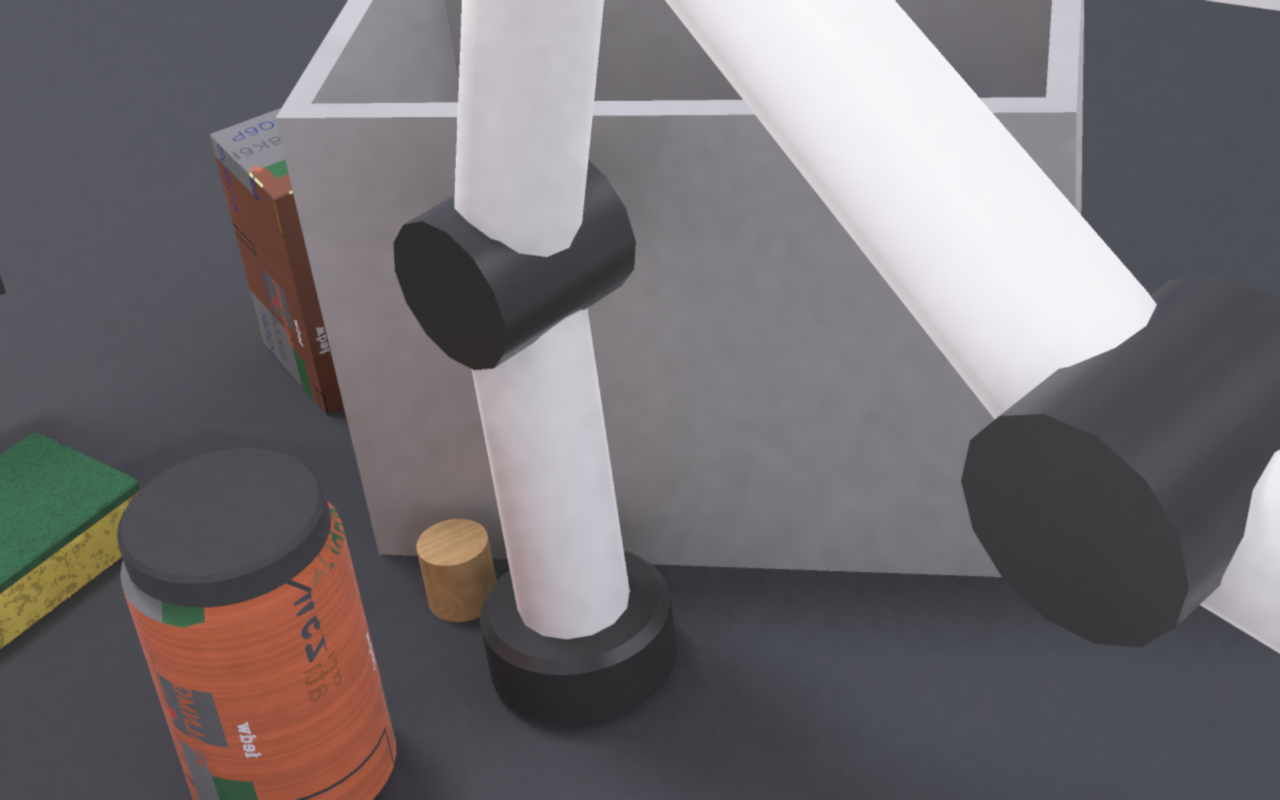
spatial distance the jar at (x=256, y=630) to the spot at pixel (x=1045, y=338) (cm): 37.2
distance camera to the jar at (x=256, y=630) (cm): 75.7
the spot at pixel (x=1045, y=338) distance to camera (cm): 47.5
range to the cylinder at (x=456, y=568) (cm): 89.9
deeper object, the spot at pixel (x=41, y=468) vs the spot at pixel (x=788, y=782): spot at pixel (x=41, y=468)
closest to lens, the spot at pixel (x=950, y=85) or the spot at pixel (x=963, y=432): spot at pixel (x=950, y=85)
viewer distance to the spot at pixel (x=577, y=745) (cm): 85.0
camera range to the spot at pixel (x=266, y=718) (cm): 78.1
